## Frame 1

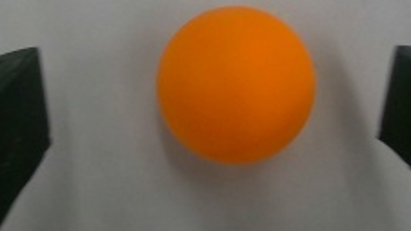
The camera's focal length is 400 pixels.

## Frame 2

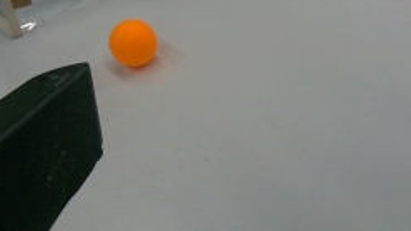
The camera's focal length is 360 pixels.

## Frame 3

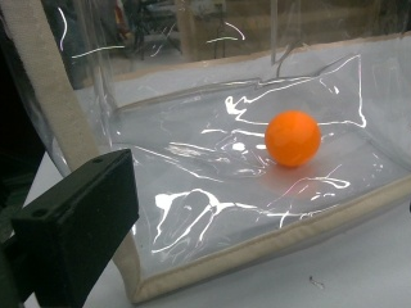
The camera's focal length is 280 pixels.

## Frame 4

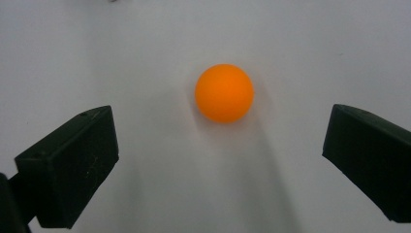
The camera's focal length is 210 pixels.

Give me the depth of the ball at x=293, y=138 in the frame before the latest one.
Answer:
I'd say 19.9 centimetres.
